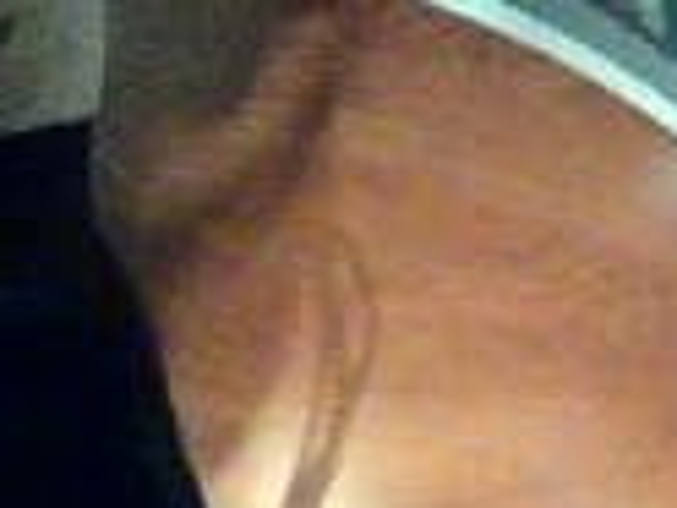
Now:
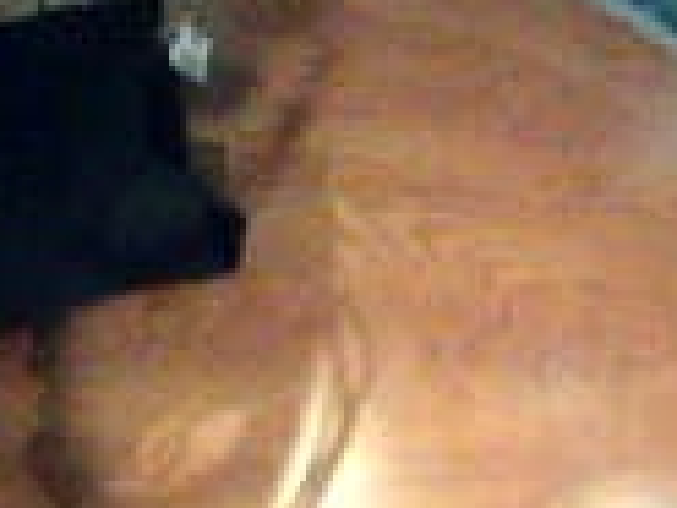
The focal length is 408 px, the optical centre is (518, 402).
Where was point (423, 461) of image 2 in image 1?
out of view
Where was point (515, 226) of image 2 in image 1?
out of view
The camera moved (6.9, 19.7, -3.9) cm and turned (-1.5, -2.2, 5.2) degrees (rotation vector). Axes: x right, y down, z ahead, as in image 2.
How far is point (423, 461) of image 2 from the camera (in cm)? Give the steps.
Match in image 1: out of view, so can't triangulate
Estimated depth ≈ 27.9 cm
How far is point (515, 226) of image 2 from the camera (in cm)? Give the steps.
Match in image 1: out of view, so can't triangulate
Estimated depth ≈ 30.5 cm
